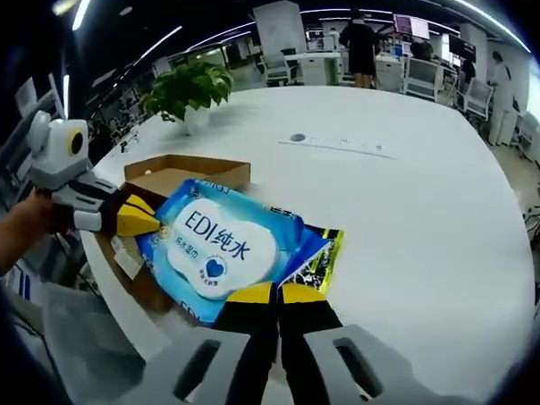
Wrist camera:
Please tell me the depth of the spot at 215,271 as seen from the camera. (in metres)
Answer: The spot at 215,271 sits about 0.130 m away.
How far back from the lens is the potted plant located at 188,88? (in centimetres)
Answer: Estimated at 53.1 cm.
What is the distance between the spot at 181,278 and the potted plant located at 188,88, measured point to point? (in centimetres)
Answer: Just about 64.5 cm.
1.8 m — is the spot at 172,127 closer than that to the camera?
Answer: Yes.
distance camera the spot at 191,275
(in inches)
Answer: The depth is 5.2 in.
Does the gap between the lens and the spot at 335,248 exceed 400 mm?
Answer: No.
